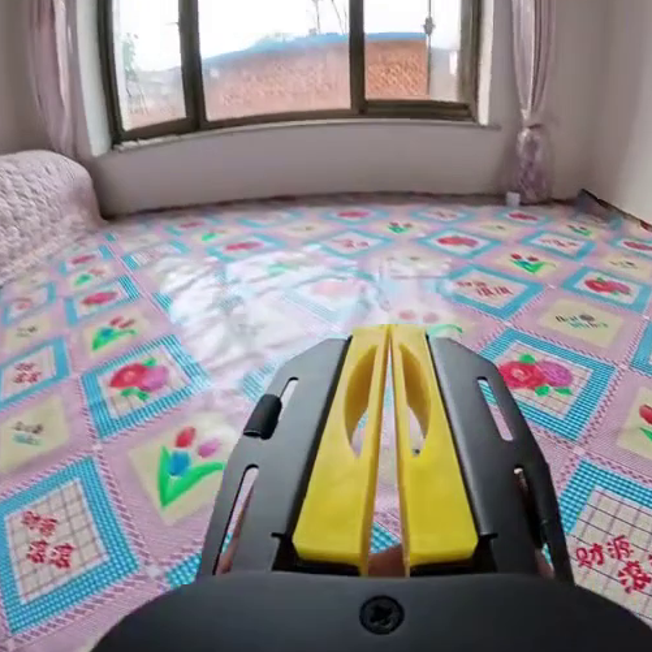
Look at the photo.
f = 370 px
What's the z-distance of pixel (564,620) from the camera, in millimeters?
Somewhere near 37 millimeters.
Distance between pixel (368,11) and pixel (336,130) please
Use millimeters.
Roughly 812 millimeters.
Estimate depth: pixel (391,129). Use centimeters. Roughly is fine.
Looks like 183 centimeters.
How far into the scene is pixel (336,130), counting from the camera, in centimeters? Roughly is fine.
Depth: 185 centimeters.
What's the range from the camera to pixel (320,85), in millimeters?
The depth is 1937 millimeters.
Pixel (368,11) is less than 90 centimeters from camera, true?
No
